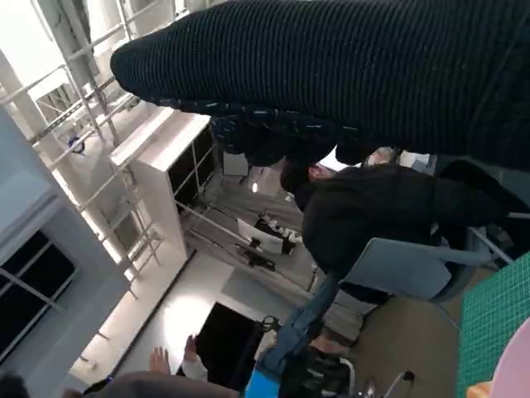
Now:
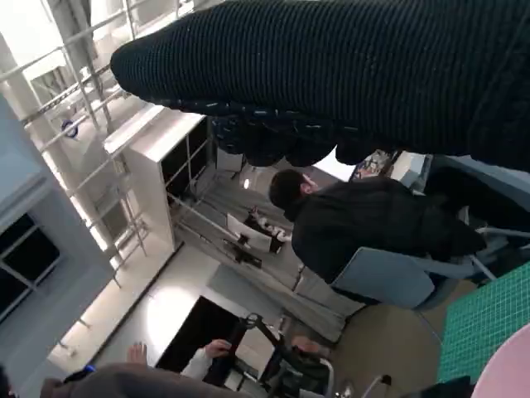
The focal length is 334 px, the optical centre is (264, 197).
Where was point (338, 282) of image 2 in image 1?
[350, 276]
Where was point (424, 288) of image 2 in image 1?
[440, 278]
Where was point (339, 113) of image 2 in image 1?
on the gripper
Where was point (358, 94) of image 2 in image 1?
on the gripper
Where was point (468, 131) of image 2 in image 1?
on the gripper
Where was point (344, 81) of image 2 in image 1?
on the gripper
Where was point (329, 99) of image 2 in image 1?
on the gripper
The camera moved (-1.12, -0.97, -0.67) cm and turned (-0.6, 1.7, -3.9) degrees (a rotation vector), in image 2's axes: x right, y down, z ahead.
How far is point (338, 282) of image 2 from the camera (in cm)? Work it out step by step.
Match in image 1: (350, 276)
Lens distortion: small
Corrected for the turn = (350, 276) rotated by (0.6, -1.7, 3.9) degrees = (334, 277)
Disparity in y = 277 - 282 = -5 px, too small to triangulate
Estimated depth ~ 112.9 cm
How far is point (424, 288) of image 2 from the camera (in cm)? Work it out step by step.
Match in image 1: (440, 278)
Lens distortion: small
Corrected for the turn = (440, 278) rotated by (0.6, -1.7, 3.9) degrees = (421, 284)
Disparity in y = 284 - 288 = -4 px, too small to triangulate
Estimated depth ~ 111.6 cm
